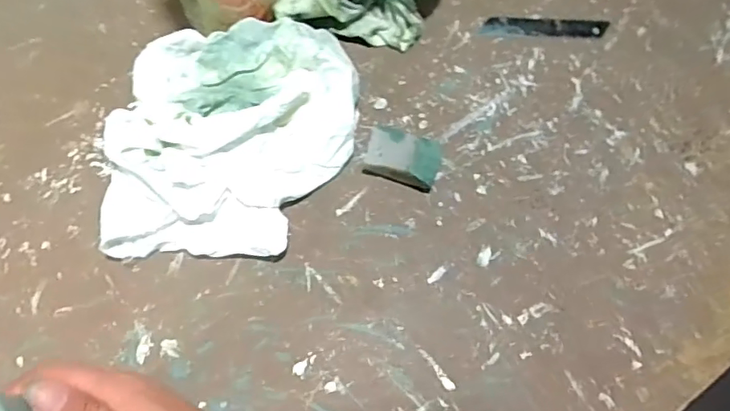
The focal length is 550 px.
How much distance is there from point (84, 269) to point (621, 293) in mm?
387

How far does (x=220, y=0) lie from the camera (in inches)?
15.59

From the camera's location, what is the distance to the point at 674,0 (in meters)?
0.483

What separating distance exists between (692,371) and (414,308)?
0.606 ft

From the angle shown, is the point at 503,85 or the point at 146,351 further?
the point at 503,85

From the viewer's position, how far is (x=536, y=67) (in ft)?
1.504

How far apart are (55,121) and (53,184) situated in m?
0.055

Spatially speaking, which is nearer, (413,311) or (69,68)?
(413,311)

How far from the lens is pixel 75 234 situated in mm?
398

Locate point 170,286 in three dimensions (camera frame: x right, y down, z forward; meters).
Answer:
(-0.143, 0.060, 0.389)

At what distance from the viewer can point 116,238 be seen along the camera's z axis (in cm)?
37.9

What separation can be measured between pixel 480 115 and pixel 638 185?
125 millimetres

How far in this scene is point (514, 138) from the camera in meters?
0.435

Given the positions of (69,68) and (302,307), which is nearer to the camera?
(302,307)

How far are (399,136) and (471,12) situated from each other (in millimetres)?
143

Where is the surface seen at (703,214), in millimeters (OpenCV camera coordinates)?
(242, 7, 418)

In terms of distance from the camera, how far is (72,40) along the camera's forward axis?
457mm

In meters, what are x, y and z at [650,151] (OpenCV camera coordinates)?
(0.213, -0.040, 0.434)

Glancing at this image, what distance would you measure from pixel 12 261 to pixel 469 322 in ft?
1.124

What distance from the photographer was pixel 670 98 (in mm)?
452

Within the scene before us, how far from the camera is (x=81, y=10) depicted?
1.539ft
